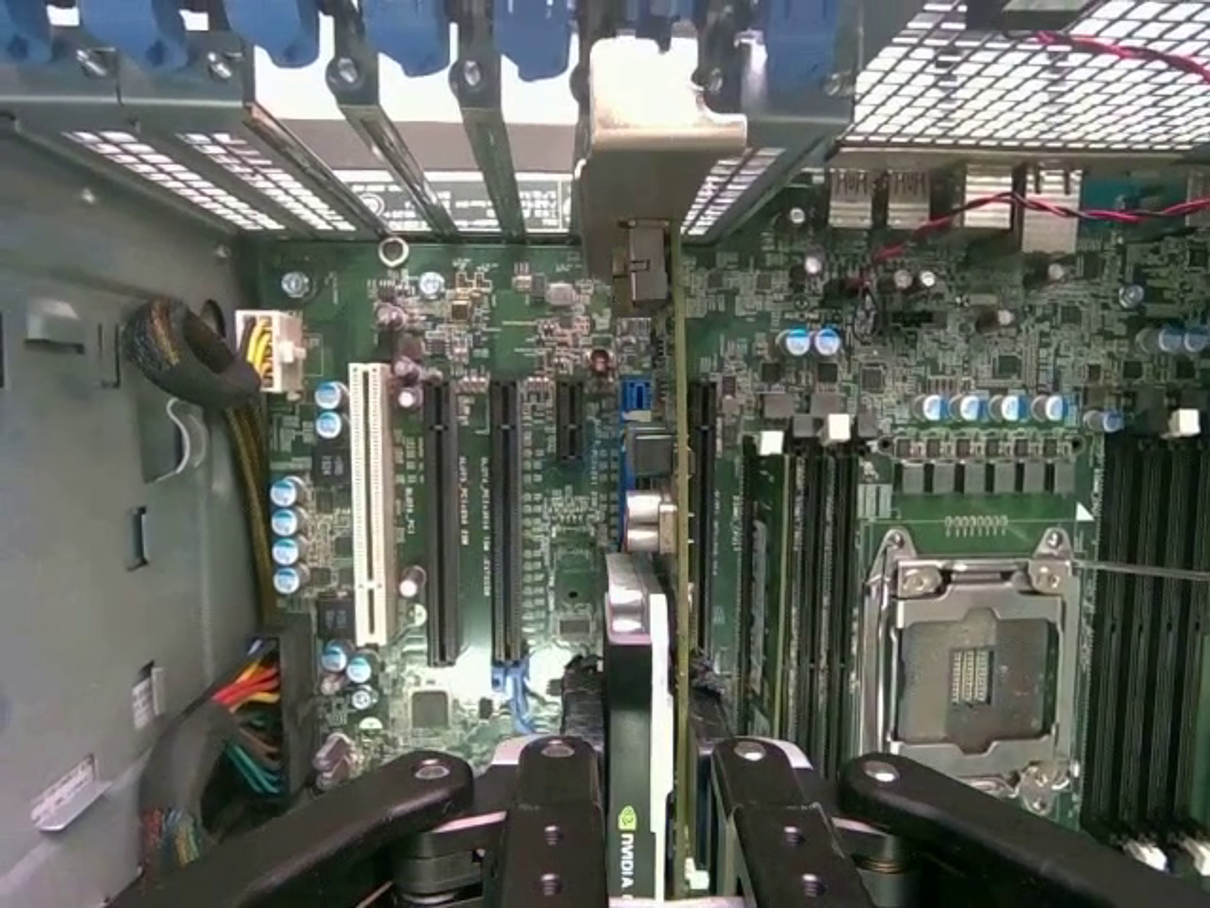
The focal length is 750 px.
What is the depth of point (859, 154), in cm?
20.4
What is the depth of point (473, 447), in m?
0.24
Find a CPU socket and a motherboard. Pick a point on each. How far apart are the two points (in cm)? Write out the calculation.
CPU socket: at (968, 638), depth ≈ 24.9 cm
Motherboard: at (931, 424), depth ≈ 24.4 cm
Gap across the image ≈ 7.3 cm
Depth gap = 24.9 − 24.4 = 0.5 cm
Total distance = √(gap across the image² + depth gap²) = √(7.3² + 0.5²) = 7.3 cm
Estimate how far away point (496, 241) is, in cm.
23.0
